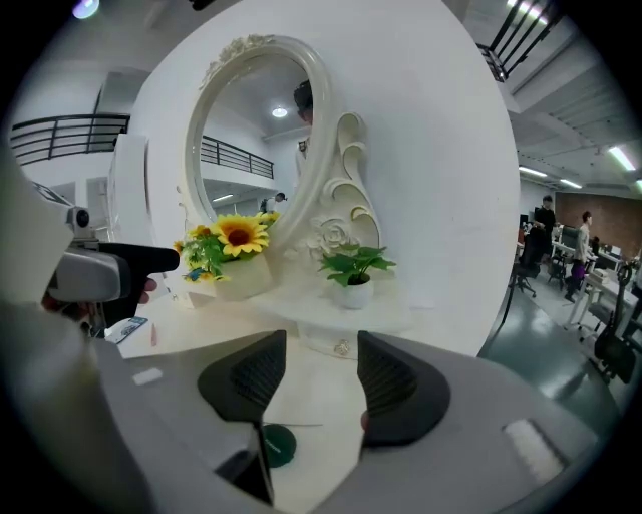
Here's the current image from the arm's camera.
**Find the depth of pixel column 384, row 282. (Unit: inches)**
The depth is 11.2in.

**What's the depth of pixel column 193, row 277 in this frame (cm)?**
The camera is 21.8cm from pixel column 193, row 277.

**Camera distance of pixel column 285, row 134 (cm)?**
Close to 465.5cm.

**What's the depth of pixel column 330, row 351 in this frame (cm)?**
About 23.4cm from the camera.

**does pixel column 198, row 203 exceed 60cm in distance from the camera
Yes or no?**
no

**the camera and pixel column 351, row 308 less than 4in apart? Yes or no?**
no

